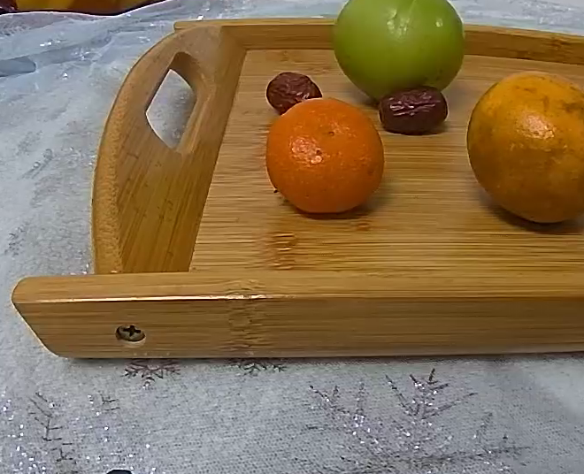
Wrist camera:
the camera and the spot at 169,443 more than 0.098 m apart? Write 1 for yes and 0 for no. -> 1
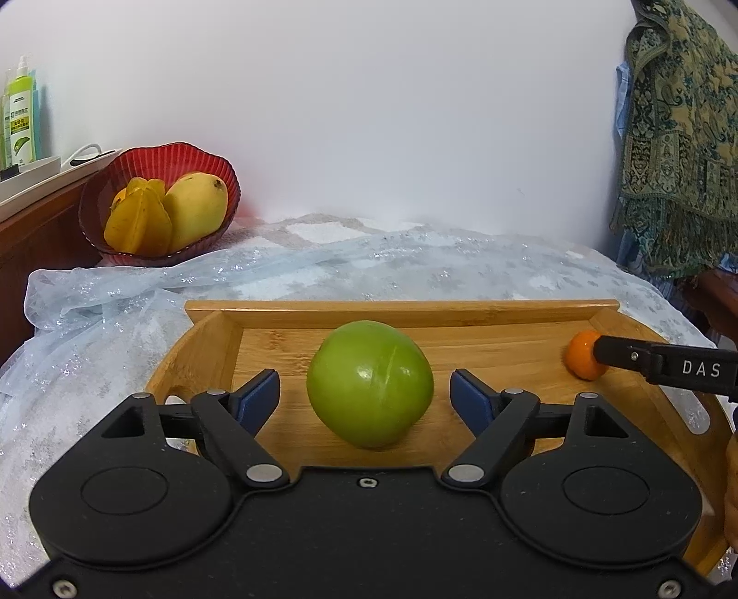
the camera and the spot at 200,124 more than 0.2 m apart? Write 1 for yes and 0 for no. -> 1
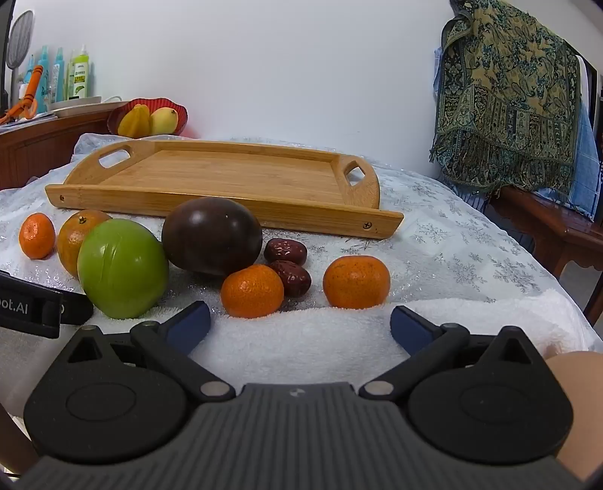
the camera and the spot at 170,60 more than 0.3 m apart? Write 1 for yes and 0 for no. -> 1
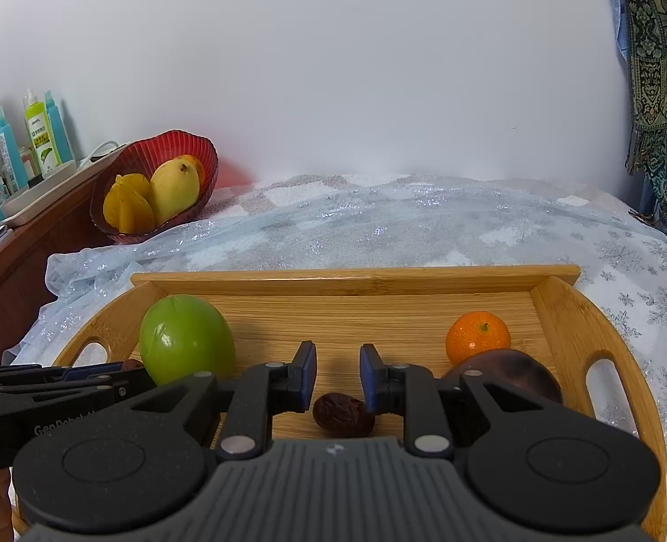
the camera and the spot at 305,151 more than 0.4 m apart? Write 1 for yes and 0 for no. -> 1
